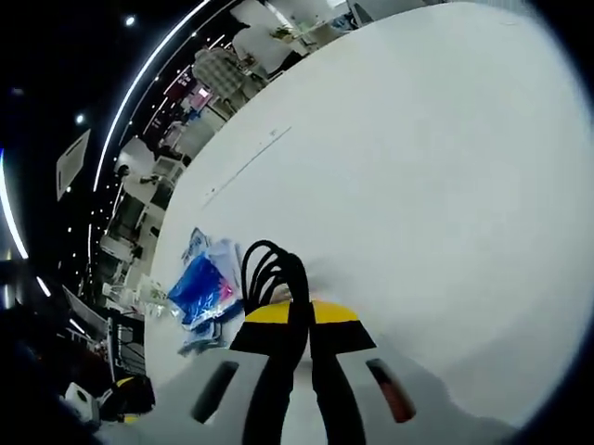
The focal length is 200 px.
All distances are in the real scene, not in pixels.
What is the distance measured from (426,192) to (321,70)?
0.500 metres

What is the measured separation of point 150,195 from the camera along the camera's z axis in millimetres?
2746

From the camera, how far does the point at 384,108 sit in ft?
0.699

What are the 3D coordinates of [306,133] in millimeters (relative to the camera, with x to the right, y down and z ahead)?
(10, -138, 297)

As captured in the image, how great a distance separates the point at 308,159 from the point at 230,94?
2472mm

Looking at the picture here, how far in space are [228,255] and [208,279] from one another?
43mm

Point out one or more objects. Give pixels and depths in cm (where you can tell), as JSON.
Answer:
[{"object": "blue packet", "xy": [200, 286], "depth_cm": 22.5}, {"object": "black cable", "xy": [269, 269]}, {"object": "table", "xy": [436, 185], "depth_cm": 13.3}]

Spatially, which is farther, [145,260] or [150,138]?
[145,260]

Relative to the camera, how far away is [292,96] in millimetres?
441

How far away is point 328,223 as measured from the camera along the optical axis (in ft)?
0.619

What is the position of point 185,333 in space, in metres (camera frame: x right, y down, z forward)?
(-0.206, 0.204, 0.261)

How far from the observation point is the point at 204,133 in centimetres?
200.3

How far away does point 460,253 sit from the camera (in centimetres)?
10.1

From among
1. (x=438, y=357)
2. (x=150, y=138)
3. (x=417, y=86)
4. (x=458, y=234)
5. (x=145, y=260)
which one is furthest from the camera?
(x=145, y=260)

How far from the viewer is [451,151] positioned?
13.3cm

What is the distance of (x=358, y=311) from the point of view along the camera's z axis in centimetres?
13.1

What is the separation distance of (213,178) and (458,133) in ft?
1.757

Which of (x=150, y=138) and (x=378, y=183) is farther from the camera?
(x=150, y=138)
